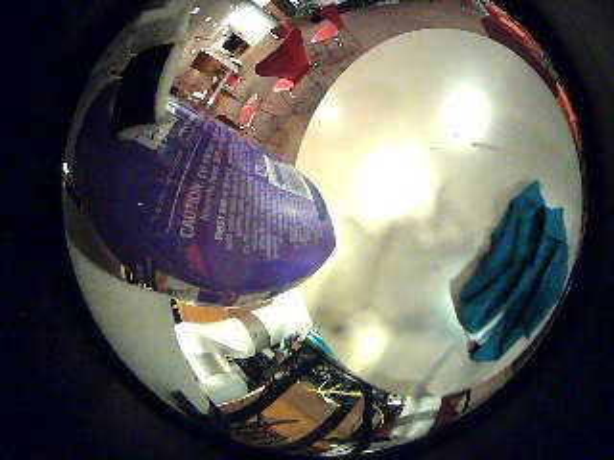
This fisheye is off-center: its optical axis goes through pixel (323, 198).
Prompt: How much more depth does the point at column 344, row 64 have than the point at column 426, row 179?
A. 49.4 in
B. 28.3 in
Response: A

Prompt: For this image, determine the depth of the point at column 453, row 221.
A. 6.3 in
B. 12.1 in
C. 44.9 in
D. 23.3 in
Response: A

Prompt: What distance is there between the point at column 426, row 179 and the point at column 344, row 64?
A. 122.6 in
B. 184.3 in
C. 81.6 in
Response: C

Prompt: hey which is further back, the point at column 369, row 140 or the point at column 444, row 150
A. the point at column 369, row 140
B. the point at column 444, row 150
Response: A

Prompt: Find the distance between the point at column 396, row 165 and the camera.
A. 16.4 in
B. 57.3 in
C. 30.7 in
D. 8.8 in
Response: D

